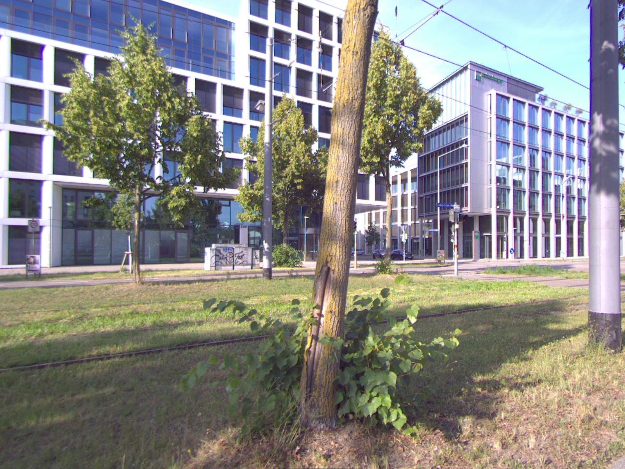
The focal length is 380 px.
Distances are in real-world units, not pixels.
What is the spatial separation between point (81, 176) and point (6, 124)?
583 centimetres

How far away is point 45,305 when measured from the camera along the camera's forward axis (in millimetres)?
8879

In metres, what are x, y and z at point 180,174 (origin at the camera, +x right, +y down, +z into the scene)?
(-3.91, -1.73, 11.54)

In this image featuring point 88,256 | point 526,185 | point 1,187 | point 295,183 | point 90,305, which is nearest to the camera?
point 90,305

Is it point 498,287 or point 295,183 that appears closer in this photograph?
point 498,287

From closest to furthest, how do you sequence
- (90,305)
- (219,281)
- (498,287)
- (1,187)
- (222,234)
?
(90,305) → (498,287) → (219,281) → (1,187) → (222,234)

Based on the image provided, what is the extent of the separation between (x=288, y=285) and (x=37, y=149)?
93.5ft

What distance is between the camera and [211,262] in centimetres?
2387

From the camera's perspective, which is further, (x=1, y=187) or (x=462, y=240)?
(x=462, y=240)

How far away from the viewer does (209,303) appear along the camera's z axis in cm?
887

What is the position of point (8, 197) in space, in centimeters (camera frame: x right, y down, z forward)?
(-2291, -264, 2956)

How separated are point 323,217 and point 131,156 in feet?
34.1

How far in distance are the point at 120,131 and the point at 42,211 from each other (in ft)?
82.7

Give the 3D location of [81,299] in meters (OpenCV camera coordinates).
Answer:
(-5.75, 1.54, 9.69)

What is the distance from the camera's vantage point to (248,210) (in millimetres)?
24818

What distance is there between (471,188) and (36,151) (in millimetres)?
52153

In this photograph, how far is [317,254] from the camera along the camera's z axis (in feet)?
9.14

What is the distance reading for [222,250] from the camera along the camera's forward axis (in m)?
24.2

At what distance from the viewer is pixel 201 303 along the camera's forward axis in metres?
8.81

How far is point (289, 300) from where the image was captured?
9.26 metres

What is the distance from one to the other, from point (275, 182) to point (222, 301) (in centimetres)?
1733

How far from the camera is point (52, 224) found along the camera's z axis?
1230 inches
